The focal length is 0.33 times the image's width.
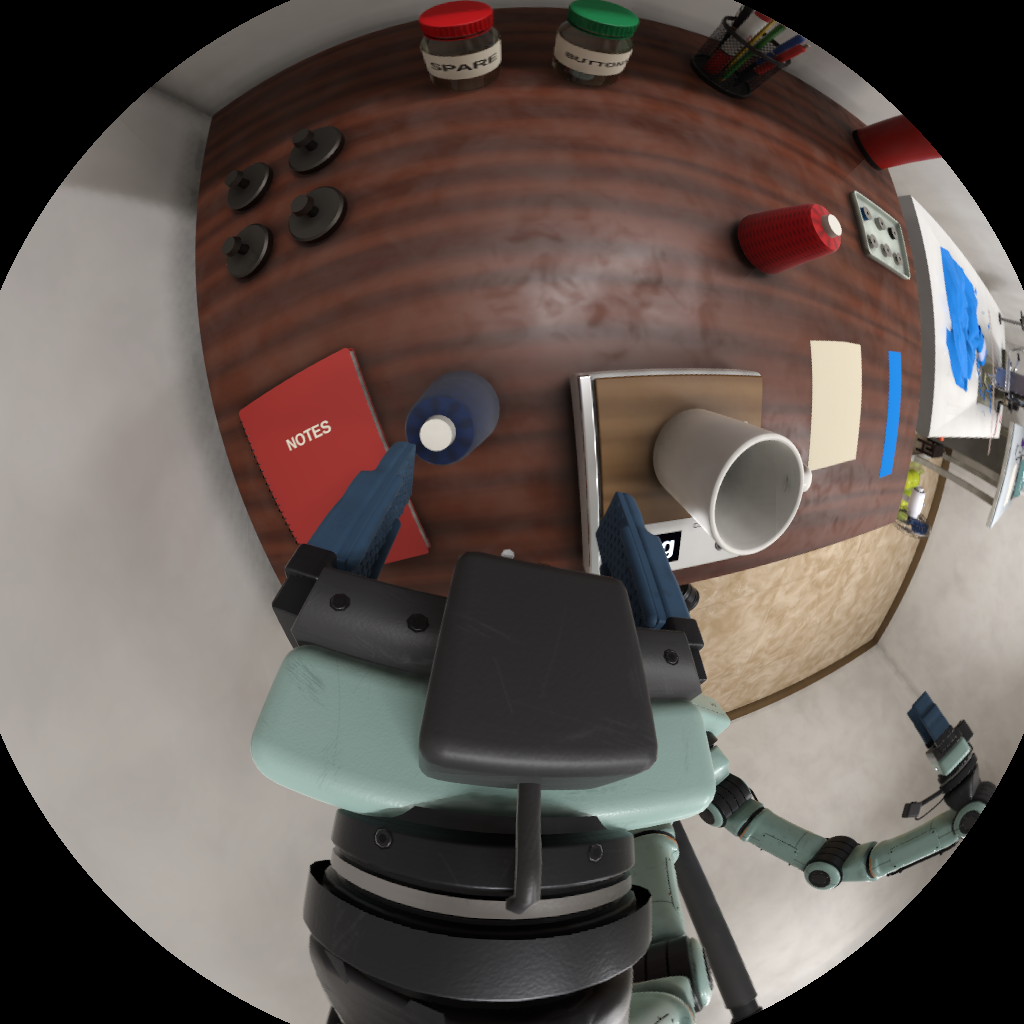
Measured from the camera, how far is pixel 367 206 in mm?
191

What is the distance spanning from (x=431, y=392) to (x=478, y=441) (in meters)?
0.042

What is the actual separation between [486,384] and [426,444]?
9.4cm

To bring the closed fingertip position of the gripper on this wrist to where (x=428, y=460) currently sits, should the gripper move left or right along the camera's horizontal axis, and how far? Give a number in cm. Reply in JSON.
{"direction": "left", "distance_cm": 4.9}

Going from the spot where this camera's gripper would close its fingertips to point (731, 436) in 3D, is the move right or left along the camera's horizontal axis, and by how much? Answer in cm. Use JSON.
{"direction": "right", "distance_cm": 12.6}

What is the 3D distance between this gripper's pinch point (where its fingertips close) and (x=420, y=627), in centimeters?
10.1

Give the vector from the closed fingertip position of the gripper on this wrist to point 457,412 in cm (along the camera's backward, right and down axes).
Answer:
(-2.2, -3.0, -4.6)

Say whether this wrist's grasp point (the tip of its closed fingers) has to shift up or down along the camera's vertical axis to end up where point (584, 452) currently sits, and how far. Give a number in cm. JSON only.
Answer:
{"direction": "up", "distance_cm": 3.6}

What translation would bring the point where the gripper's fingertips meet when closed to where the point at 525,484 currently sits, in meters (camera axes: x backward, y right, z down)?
(-0.151, 0.012, -0.016)

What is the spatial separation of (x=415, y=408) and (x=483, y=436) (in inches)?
2.08

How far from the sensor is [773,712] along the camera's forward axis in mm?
1826

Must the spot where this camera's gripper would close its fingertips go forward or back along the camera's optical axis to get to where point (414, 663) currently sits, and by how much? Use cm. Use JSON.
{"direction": "back", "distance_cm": 10.0}

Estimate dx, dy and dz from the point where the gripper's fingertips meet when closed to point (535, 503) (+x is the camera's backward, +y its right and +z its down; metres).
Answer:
(-0.160, 0.022, 0.002)

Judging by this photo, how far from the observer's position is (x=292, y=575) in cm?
7.6

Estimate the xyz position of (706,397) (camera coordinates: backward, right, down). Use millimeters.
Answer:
(-228, 156, -92)

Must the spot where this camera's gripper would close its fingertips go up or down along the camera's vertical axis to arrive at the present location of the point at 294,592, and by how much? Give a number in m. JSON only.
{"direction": "down", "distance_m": 0.030}

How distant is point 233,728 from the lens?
0.235 m

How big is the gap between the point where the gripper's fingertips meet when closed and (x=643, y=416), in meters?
0.142

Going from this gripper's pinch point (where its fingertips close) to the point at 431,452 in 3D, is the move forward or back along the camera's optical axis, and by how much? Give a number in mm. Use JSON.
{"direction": "forward", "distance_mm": 32}

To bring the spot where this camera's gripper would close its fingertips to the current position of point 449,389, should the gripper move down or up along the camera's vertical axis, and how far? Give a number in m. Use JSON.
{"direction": "up", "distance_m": 0.063}
